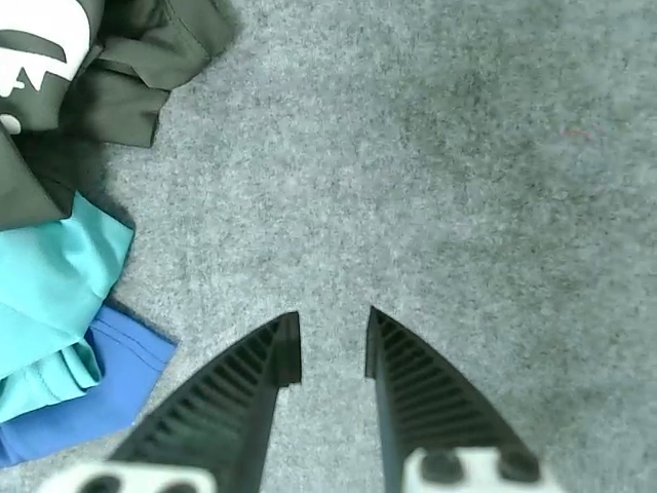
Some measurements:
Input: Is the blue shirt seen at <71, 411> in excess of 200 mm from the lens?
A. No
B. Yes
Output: B.
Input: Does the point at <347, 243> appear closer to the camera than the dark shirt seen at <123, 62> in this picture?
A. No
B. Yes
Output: A.
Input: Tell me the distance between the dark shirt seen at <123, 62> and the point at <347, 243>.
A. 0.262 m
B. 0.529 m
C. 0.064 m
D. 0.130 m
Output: D.
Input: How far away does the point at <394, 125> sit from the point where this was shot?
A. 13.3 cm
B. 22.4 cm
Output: B.
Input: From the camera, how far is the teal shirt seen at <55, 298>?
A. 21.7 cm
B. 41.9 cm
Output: A.
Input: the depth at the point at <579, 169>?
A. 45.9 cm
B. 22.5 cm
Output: B.
